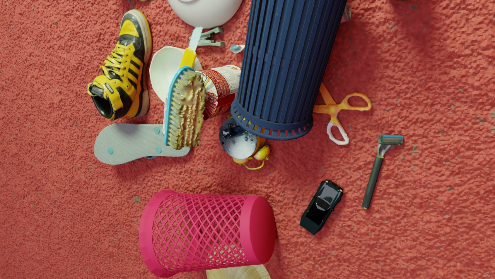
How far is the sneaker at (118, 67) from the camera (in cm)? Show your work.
Edge pixels: (127, 11), (122, 118)
Actual size across the line of sight ≈ 22.8 cm
Size in the image = √((127 - 122)² + (118 - 11)²) = 107 px
Focal length ≈ 350 px
Distance = focal length × actual size / size in the image = 350 × 22.8 / 107 = 74.6 cm
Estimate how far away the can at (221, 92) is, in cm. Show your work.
Edge pixels: (218, 67), (217, 115)
Actual size across the line of sight ≈ 8.8 cm
Size in the image = √((218 - 217)² + (115 - 67)²) = 48 px
Distance = focal length × actual size / size in the image = 350 × 8.8 / 48 = 64.2 cm
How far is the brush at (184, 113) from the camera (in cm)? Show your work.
Edge pixels: (189, 66), (180, 149)
Actual size across the line of sight ≈ 13.8 cm
Size in the image = √((189 - 180)² + (149 - 66)²) = 83 px
Distance = focal length × actual size / size in the image = 350 × 13.8 / 83 = 58.2 cm
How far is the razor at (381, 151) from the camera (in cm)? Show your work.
Edge pixels: (399, 135), (362, 206)
Actual size across the line of sight ≈ 13.5 cm
Size in the image = √((399 - 362)² + (206 - 135)²) = 80 px
Distance = focal length × actual size / size in the image = 350 × 13.5 / 80 = 59.1 cm
